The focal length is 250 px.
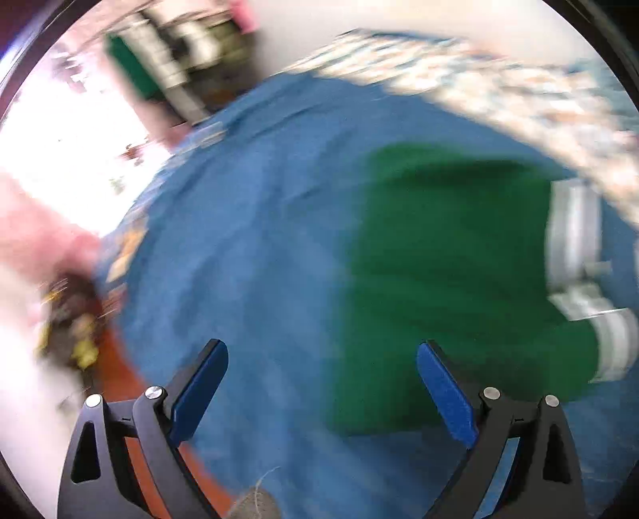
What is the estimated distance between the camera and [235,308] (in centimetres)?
28.5

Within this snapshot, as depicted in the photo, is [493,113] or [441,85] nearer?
[493,113]

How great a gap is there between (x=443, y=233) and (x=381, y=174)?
0.124m

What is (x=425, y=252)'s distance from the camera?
0.256 m

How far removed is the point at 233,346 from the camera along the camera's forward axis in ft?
0.858

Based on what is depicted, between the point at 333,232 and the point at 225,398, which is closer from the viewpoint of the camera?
the point at 225,398

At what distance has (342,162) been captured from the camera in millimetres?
356

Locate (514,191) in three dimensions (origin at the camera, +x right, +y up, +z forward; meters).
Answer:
(0.279, 0.112, 0.256)

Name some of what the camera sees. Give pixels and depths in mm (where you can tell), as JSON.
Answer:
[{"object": "dark green garment", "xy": [447, 264], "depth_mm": 243}, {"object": "blue striped bedspread", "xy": [247, 256], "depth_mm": 318}, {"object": "checked sheet", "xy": [479, 80]}]

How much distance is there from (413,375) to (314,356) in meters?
0.100

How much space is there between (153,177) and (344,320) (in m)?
0.672

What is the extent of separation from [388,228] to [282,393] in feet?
0.723

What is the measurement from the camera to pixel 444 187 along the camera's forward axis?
0.937 feet

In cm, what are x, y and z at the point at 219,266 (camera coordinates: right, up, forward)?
(-14.4, 0.4, 32.5)

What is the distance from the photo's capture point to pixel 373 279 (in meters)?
0.257

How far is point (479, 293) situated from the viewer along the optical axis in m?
0.219

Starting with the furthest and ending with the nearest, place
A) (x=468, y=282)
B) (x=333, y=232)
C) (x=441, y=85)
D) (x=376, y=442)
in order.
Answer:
(x=441, y=85)
(x=333, y=232)
(x=468, y=282)
(x=376, y=442)

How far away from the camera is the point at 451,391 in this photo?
7.2cm
